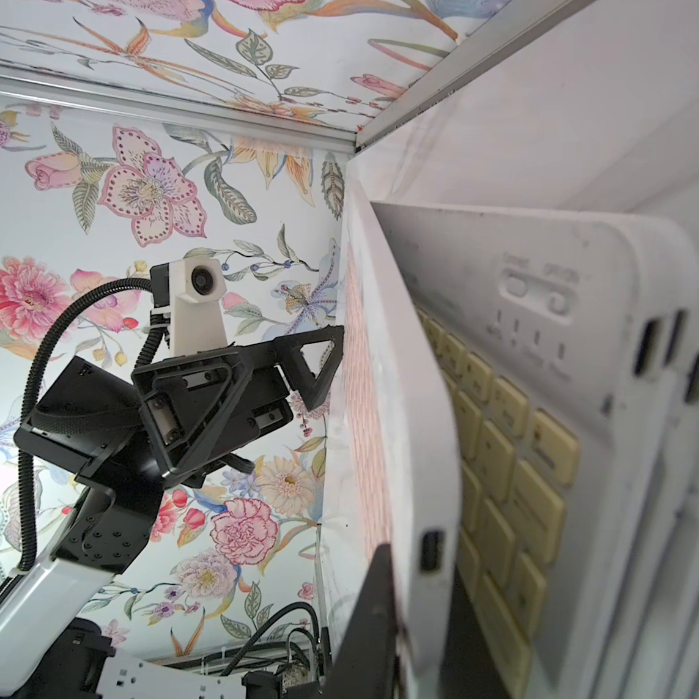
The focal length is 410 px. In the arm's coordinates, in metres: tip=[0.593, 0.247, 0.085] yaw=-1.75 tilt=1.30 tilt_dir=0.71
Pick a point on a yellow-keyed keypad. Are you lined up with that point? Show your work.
Yellow-keyed keypad: at (502, 469)
Where the gripper would land if lowered vertically: (487, 562)
Gap right in the picture ~ 0.010 m
Gap up in the picture ~ 0.021 m
Picture right, in the arm's axes = (cos(yaw), sin(yaw)) = (cos(-1.75), sin(-1.75)) = (-0.178, -0.984)
Picture up, in the arm's axes = (-sin(yaw), cos(yaw)) = (0.984, -0.178)
Move = gap right * picture right + gap up * picture up = 0.010 * (-0.178, -0.984) + 0.021 * (0.984, -0.178) = (0.019, -0.014) m
Target = tip + move = (0.593, 0.247) + (0.019, -0.014) = (0.612, 0.233) m
Length of the move = sqrt(0.019**2 + (-0.014)**2) = 0.024 m
Lined up (within 0.02 m)? 0.024 >= 0.02, so no
